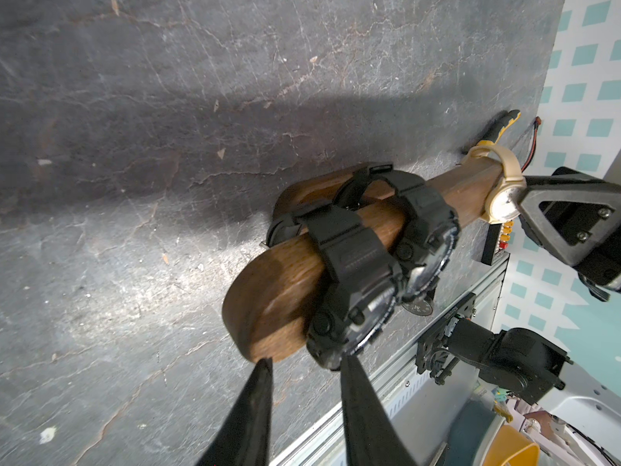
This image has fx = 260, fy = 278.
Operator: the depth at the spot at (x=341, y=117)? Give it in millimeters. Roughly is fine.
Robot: 205 millimeters
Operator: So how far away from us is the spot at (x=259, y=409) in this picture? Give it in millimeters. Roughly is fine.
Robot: 74 millimeters
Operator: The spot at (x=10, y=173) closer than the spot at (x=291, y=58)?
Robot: yes
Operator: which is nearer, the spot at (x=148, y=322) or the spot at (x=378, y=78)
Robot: the spot at (x=148, y=322)
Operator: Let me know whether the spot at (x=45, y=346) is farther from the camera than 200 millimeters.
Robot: no
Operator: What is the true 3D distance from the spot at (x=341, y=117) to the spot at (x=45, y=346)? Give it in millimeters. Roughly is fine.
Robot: 220 millimeters
